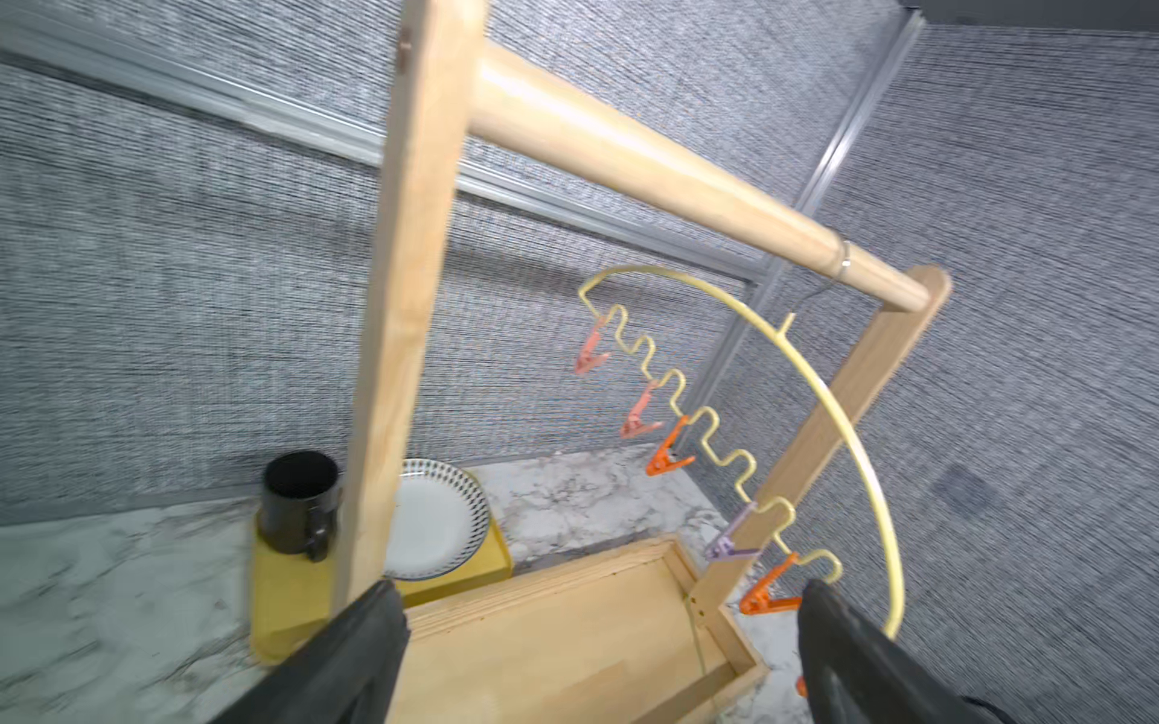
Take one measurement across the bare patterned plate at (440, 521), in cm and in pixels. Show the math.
Real size ~ 16.7 cm
Edge pixels: (432, 577), (449, 464)
Apparent size = sqrt((449 - 432)**2 + (577 - 464)**2) = 114 px
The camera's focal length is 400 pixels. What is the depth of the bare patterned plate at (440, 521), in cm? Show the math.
Distance from the camera = focal length * real size / apparent size = 400 * 16.7 / 114 = 58.6 cm
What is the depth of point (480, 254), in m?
0.598
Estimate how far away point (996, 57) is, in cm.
63.4
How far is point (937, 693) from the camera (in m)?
0.064
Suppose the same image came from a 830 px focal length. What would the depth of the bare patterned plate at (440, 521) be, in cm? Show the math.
Distance from the camera = focal length * real size / apparent size = 830 * 16.7 / 114 = 121.6 cm
